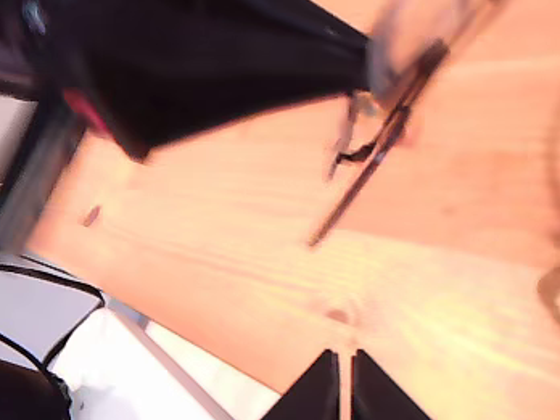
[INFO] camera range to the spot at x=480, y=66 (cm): 34.1
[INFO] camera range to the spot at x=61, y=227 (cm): 74.9
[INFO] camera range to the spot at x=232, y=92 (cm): 22.9
